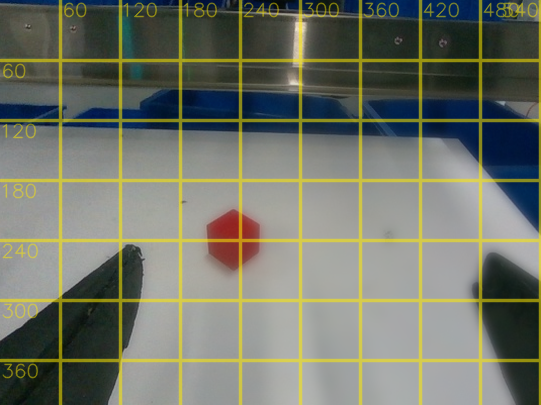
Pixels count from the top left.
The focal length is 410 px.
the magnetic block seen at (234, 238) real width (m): 0.053
